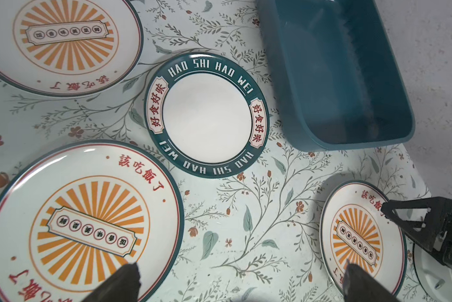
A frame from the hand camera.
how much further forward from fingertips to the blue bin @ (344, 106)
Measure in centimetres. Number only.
35.6

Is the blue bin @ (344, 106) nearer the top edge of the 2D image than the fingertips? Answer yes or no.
Yes.

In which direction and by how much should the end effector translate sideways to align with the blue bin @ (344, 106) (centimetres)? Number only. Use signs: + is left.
-21.1

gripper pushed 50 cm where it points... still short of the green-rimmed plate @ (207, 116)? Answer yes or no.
No.

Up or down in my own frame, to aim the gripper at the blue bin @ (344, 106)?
down

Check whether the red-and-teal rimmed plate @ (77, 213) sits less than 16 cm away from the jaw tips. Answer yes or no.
No.

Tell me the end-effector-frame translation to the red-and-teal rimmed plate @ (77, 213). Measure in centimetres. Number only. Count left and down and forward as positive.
[17.6, 7.7, 12.7]

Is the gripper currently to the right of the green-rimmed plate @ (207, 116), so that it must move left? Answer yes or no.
Yes.

